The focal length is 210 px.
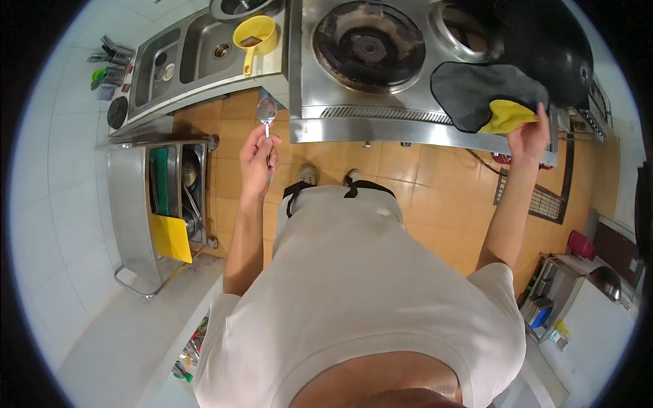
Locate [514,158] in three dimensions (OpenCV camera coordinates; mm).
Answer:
(345, -103, 270)

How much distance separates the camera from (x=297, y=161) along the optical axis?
1421 millimetres

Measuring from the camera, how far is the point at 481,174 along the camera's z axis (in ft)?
4.673

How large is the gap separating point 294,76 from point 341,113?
0.202 m

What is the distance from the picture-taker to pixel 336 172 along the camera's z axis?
1434 millimetres

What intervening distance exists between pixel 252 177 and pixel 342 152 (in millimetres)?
1095

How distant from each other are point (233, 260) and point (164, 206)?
3.379 ft

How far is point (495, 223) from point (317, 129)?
0.554 m

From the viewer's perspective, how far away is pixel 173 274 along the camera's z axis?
0.942 metres

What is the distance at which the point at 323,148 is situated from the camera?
133.9 centimetres

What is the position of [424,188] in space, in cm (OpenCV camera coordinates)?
(72.0, -18.9, 149.3)

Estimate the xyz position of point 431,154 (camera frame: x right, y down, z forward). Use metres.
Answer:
(0.745, -0.434, 1.388)

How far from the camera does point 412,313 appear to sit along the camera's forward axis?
166 millimetres

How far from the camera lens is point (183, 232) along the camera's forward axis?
1030mm

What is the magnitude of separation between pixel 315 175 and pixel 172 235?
1.045 m

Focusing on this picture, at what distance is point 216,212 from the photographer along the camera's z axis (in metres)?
1.558

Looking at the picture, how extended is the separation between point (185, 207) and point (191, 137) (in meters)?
0.601

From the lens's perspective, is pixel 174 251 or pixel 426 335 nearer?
pixel 426 335

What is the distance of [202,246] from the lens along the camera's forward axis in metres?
1.335
